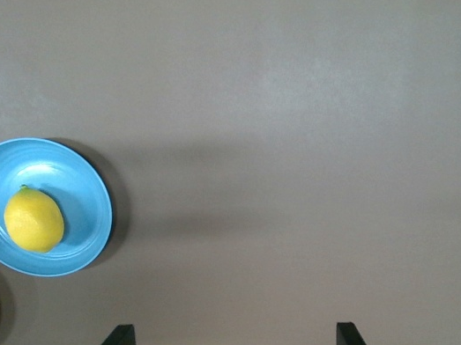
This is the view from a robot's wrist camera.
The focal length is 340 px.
> For a 4 cm opening, is the lemon at <33, 220> narrow enough?
no
> how far apart the lemon at <33, 220> and the blue plate at <84, 196>
Use centimeters.
7.0
